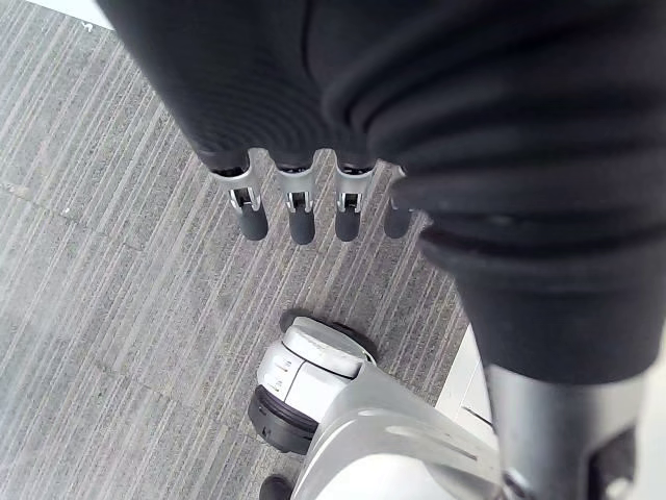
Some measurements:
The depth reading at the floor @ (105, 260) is 62.9 centimetres.
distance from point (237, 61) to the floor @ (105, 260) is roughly 72.2 centimetres
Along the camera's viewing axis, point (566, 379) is 7.5 centimetres out.
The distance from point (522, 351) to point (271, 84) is 8.5 centimetres.
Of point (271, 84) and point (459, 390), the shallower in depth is point (271, 84).
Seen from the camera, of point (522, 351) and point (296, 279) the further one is point (296, 279).
